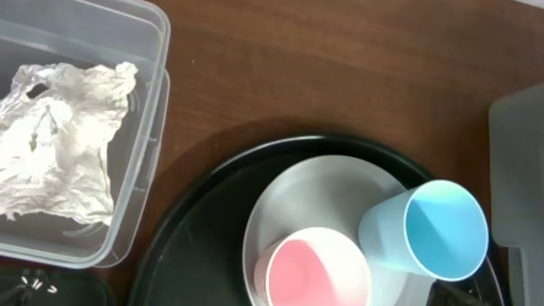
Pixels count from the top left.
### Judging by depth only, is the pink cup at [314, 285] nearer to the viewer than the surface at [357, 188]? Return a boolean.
True

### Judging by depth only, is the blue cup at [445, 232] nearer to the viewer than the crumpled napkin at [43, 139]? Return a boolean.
False

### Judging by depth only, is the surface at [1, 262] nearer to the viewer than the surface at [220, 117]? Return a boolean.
True

